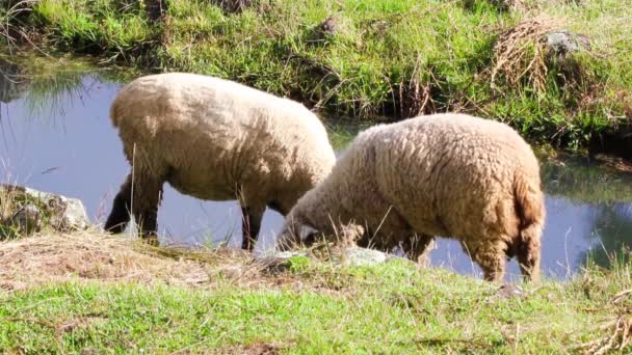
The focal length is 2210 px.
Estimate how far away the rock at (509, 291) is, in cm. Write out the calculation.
Opposite edges: (497, 292), (524, 291)
Physical span ≈ 14.9 cm
Span in pixels = √((524 - 497)² + (292 - 291)²) = 27 px
Distance from the camera = focal length · physical span / span in pixels = 2210 · 14.9 / 27 = 1219.6 cm
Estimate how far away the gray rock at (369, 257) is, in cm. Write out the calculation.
Opposite edges: (346, 256), (387, 256)
Physical span ≈ 25.4 cm
Span in pixels = 387 - 346 = 41 px
Distance from the camera = focal length · physical span / span in pixels = 2210 · 25.4 / 41 = 1369.1 cm
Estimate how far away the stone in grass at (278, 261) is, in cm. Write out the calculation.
Opposite edges: (255, 259), (308, 257)
Physical span ≈ 31.4 cm
Span in pixels = √((308 - 255)² + (259 - 257)²) = 53 px
Distance from the camera = focal length · physical span / span in pixels = 2210 · 31.4 / 53 = 1309.3 cm
